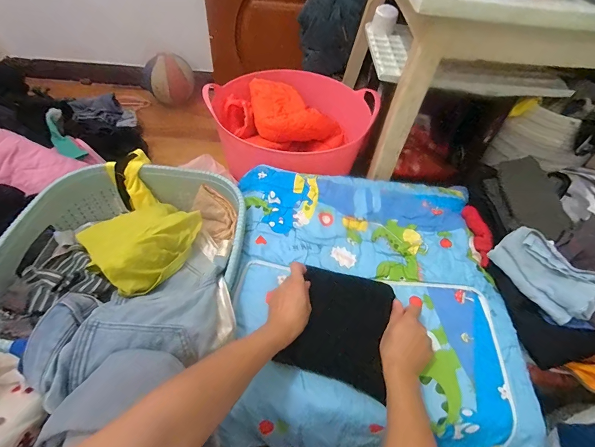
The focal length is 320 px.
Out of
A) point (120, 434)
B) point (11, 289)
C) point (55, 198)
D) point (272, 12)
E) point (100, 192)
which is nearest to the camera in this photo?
point (120, 434)

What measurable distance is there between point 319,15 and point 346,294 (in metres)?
1.095

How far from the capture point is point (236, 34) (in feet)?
4.595

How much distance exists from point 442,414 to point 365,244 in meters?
0.311

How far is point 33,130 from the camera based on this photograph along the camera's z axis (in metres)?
0.982

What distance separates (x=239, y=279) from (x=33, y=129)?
0.885 meters

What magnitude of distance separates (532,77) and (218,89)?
0.813m

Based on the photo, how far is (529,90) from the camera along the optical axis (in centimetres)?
78.5

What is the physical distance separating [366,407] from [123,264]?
0.449 metres

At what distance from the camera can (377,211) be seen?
71.0cm

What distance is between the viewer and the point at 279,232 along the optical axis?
658 millimetres

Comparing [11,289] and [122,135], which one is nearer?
[11,289]

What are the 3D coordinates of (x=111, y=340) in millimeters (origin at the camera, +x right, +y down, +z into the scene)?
(-246, 154, 426)

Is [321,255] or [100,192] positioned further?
[100,192]

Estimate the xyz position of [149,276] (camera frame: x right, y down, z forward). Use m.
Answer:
(-0.264, 0.094, 0.578)

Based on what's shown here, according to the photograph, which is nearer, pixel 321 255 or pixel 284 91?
pixel 321 255

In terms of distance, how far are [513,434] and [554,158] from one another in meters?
0.731

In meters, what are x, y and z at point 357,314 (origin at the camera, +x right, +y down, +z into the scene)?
(0.101, 0.153, 0.544)

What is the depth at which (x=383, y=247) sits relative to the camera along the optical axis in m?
0.659

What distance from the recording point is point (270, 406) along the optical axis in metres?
0.482

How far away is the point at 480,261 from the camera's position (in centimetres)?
64.7

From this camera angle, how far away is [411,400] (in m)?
0.407

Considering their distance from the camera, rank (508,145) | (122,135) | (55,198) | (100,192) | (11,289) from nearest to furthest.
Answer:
1. (11,289)
2. (55,198)
3. (100,192)
4. (508,145)
5. (122,135)
